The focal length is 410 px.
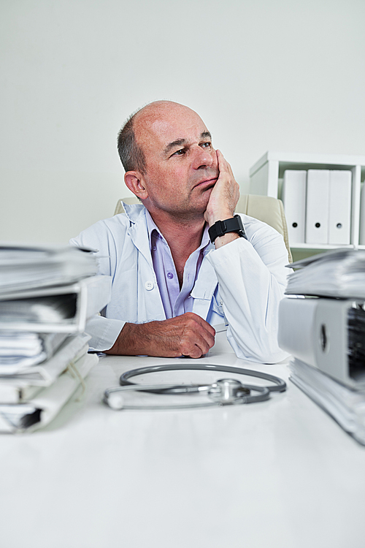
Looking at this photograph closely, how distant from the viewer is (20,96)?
2.23 meters

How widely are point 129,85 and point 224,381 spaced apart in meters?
2.20

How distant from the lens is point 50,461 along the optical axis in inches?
11.8

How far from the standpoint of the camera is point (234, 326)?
918 millimetres

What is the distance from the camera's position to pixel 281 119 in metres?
2.35

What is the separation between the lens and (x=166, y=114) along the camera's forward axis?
4.40 feet

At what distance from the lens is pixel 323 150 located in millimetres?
2373

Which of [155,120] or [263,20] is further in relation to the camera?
[263,20]

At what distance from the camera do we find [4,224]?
2236 mm

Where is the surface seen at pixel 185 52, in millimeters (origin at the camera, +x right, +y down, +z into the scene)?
(19, -1256, 2301)

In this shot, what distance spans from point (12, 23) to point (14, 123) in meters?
0.55

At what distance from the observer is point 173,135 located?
131 centimetres

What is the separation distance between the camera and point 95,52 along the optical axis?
225 centimetres

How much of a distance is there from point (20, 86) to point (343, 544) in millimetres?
2522

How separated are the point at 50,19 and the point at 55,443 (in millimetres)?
2527

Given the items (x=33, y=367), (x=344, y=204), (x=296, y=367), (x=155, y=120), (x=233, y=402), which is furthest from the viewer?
(x=344, y=204)

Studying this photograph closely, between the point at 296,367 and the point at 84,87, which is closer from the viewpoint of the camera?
the point at 296,367

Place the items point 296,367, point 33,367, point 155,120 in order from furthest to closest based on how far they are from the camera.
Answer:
point 155,120, point 296,367, point 33,367

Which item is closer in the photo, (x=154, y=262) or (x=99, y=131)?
(x=154, y=262)

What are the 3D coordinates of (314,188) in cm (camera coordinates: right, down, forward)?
(66, -42, 202)

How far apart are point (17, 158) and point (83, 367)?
2.04 meters

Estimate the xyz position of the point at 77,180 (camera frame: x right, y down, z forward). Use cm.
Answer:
(-59, -52, 226)

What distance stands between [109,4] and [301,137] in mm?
1312
